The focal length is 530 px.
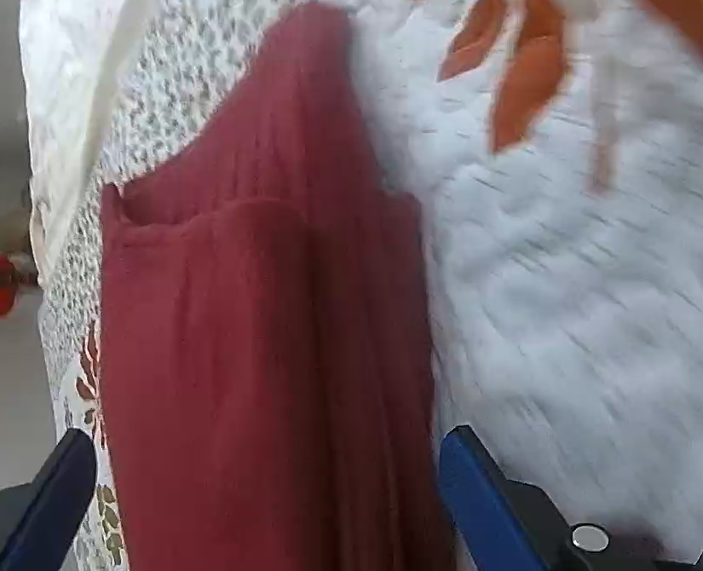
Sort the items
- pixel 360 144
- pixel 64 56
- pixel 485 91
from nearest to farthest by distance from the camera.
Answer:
1. pixel 485 91
2. pixel 360 144
3. pixel 64 56

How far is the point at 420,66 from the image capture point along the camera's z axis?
17.7 cm

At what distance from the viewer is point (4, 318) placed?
2004 millimetres

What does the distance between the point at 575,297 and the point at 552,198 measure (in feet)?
0.092

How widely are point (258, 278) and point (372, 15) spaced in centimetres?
12.2

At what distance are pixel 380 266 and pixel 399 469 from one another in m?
0.068

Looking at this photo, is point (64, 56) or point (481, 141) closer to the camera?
point (481, 141)

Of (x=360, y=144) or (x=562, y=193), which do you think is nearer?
(x=562, y=193)

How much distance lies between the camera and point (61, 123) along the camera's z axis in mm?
759

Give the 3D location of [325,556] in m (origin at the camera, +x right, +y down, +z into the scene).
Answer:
(-0.006, 0.087, 0.153)

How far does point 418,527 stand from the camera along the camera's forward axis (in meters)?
0.163

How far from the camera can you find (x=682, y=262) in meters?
0.109

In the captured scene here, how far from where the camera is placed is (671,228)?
0.111m

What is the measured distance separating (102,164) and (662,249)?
597 mm

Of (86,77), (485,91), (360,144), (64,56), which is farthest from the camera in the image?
(64,56)

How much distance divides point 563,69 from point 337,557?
6.42 inches

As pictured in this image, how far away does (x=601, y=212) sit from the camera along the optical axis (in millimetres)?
127

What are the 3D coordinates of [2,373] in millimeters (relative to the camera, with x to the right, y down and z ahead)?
(-1538, 398, 1939)

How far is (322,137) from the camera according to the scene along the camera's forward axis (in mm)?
188

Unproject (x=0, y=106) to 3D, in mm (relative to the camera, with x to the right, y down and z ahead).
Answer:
(-1638, -879, 1986)

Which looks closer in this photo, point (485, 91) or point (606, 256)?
point (606, 256)

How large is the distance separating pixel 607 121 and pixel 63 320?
0.828 meters

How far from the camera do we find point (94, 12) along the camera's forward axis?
0.611m
